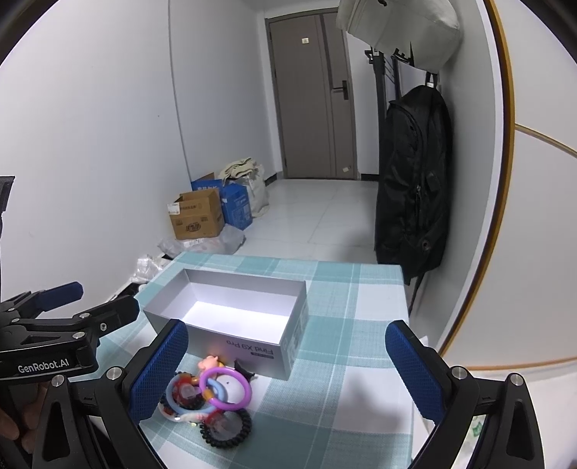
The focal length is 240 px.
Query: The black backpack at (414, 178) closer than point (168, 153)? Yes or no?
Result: Yes
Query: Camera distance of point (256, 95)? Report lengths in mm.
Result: Approximately 2082 mm
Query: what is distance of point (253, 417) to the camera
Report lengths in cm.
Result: Approximately 17.2 cm
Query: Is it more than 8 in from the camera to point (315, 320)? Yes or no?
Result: Yes
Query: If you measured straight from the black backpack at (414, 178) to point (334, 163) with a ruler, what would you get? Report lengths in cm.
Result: Approximately 216.6 cm
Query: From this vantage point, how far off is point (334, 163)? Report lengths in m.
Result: Approximately 2.449 m
